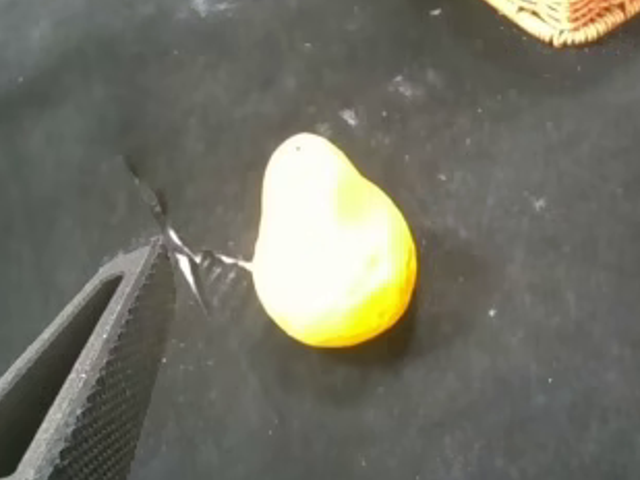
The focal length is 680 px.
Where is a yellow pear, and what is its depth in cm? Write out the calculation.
Location: (336, 251)
Endpoints: (263, 191), (393, 321)
Size in pixels = sqrt((393 - 263)^2 + (321 - 191)^2) = 184 px
Real size ≈ 7.3 cm
Depth = focal length * real size / size in pixels = 680 * 7.3 / 184 = 27.0 cm
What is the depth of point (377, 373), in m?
0.29
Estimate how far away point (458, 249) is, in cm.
31.0
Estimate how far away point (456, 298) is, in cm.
29.7
